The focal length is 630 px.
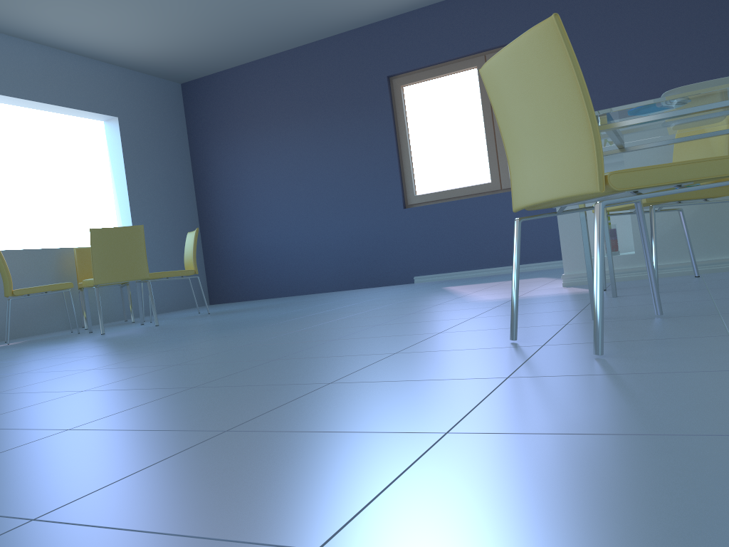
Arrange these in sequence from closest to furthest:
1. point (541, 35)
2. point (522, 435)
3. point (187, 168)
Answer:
point (522, 435) < point (541, 35) < point (187, 168)

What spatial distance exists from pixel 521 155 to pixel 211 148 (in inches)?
233

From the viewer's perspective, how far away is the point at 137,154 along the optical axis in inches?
252

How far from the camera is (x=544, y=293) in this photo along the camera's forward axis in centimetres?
301

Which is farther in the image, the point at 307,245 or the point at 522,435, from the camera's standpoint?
the point at 307,245

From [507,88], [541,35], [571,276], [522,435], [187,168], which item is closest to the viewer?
[522,435]

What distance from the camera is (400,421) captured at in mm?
972

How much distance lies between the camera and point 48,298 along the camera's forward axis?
5.32m

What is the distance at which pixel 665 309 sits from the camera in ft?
6.16

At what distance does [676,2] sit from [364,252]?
3330 mm

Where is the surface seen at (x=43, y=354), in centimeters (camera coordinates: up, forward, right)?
(-40, 314, -159)

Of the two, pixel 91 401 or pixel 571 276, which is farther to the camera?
pixel 571 276

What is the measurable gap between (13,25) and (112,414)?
195 inches

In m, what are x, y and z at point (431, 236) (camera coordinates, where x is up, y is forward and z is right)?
(0.34, 5.88, 0.62)

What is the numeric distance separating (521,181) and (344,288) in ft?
15.9

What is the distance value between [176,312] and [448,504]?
598 centimetres

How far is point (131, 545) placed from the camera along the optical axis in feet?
2.05

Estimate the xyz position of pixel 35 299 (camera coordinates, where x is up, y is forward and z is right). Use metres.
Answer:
(-0.21, 5.22, -2.72)

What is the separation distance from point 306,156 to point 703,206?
419 centimetres

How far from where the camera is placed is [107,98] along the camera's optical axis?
611cm

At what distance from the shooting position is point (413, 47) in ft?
19.1

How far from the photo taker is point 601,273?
127 centimetres

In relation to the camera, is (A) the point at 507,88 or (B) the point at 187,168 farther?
(B) the point at 187,168
